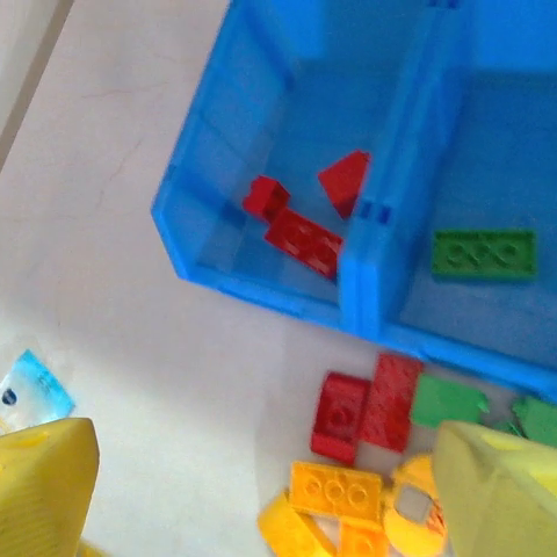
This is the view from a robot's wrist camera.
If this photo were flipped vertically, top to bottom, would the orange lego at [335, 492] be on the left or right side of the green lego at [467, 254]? left
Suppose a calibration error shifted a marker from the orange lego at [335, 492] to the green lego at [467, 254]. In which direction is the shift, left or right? right
